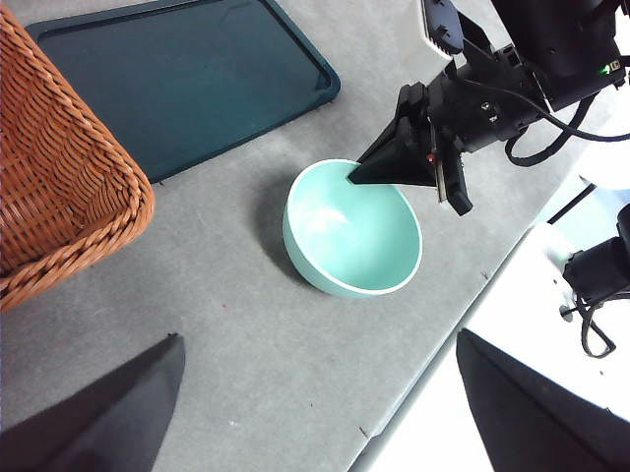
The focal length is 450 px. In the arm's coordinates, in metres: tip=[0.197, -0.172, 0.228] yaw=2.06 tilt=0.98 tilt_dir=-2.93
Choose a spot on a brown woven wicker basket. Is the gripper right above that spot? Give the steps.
Brown woven wicker basket: pixel (77, 197)
Where the gripper would land: (202, 447)
Gap right in the picture ≈ -0.108 m
Gap up in the picture ≈ 0.145 m
Picture right, in the arm's axes = (cos(yaw), sin(yaw)) = (cos(2.06), sin(2.06)) = (-0.470, 0.883)
Picture up, in the arm's axes = (-sin(yaw), cos(yaw)) = (-0.883, -0.470)
Move = gap right × picture right + gap up × picture up = -0.108 × (-0.470, 0.883) + 0.145 × (-0.883, -0.470) = (-0.077, -0.164) m
Goal = tip + move = (0.197, -0.172) + (-0.077, -0.164) = (0.120, -0.336) m
Length of the move = √((-0.077)² + (-0.164)²) = 0.181 m
Lined up (within 0.02 m)? 0.181 ≥ 0.02, so no
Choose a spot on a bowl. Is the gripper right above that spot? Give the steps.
Bowl: pixel (352, 236)
Where the gripper would land: (202, 447)
Gap right in the picture ≈ 0.113 m
Gap up in the picture ≈ 0.183 m
Picture right, in the arm's axes = (cos(yaw), sin(yaw)) = (cos(2.06), sin(2.06)) = (-0.470, 0.883)
Picture up, in the arm's axes = (-sin(yaw), cos(yaw)) = (-0.883, -0.470)
Move = gap right × picture right + gap up × picture up = 0.113 × (-0.470, 0.883) + 0.183 × (-0.883, -0.470) = (-0.215, 0.014) m
Goal = tip + move = (0.197, -0.172) + (-0.215, 0.014) = (-0.018, -0.158) m
Length of the move = √((-0.215)² + 0.014²) = 0.215 m
Lined up (within 0.02 m)? 0.215 ≥ 0.02, so no
